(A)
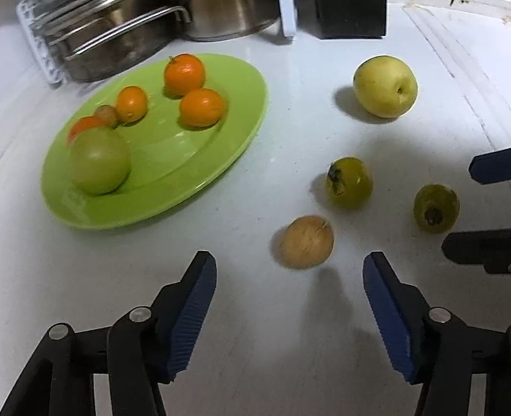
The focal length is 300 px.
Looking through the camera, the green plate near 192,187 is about 179 millimeters away.
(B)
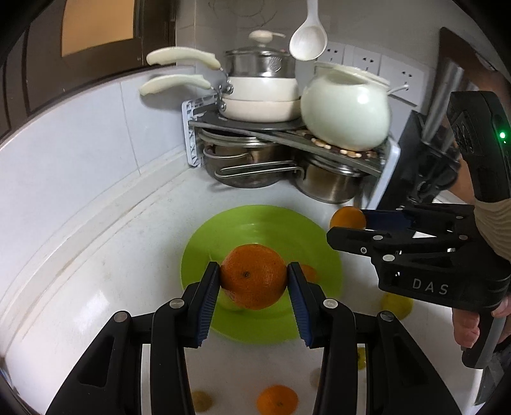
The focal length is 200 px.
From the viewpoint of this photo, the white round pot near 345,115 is 221 millimeters away.
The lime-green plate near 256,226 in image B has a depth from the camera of 317 millimeters.
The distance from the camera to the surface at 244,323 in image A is 146 millimeters.
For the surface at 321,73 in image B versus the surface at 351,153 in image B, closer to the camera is the surface at 321,73 in image B.
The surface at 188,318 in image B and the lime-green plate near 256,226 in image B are 252 millimeters apart.
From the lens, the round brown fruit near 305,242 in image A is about 140 millimeters away.
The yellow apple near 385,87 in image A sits 184 millimeters from the camera.
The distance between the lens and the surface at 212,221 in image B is 304 millimeters.
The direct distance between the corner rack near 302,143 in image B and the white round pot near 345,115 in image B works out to 84 millimeters.
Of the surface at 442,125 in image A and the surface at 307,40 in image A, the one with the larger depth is the surface at 307,40 in image A.
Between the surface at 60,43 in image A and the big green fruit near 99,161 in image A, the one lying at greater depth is the surface at 60,43 in image A.
